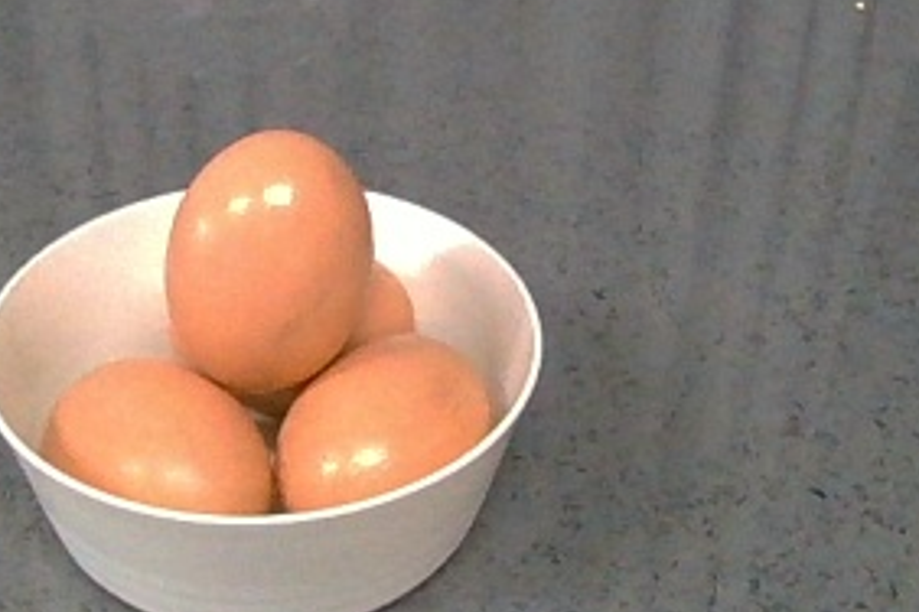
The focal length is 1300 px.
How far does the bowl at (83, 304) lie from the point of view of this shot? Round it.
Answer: The range from the camera to the bowl at (83, 304) is 30 cm.
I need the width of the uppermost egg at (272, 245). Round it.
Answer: The estimated width of the uppermost egg at (272, 245) is 4 cm.
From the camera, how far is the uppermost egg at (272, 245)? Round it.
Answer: Along the camera's viewing axis, the uppermost egg at (272, 245) is 26 cm out.
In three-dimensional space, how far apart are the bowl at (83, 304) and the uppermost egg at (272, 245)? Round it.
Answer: distance from the bowl at (83, 304) to the uppermost egg at (272, 245) is roughly 6 cm
